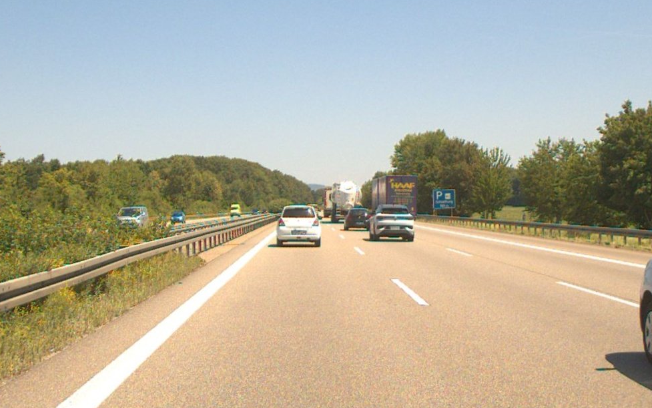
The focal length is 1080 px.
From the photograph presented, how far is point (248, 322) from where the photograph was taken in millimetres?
14358

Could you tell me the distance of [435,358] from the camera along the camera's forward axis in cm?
1097

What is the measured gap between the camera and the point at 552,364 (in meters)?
10.6

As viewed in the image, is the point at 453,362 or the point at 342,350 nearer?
the point at 453,362

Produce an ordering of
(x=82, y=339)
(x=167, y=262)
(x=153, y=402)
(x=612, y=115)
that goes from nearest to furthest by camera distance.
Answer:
(x=153, y=402) → (x=82, y=339) → (x=167, y=262) → (x=612, y=115)

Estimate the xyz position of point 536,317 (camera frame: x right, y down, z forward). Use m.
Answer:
(2.99, 1.53, 15.27)

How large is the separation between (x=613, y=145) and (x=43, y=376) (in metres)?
54.2

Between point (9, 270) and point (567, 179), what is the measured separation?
62097 millimetres

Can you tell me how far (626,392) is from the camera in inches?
358

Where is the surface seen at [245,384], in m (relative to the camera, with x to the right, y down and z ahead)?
(-0.68, 1.47, 9.20)

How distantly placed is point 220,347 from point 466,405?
4.12 meters

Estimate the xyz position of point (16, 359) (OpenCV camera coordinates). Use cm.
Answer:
(-286, 137, 996)

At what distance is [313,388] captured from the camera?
365 inches

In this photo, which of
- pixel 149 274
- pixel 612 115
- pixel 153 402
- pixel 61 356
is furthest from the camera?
pixel 612 115

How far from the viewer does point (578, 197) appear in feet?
227

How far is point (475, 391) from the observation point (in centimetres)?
907

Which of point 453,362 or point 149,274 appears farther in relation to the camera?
point 149,274

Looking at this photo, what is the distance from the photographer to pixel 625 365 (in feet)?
34.8

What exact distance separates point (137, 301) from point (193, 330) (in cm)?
366

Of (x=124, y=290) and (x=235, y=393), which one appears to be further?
(x=124, y=290)

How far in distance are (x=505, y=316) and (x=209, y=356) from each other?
556 cm

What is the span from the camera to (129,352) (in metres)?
11.3

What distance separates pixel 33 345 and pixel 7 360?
1.09 meters
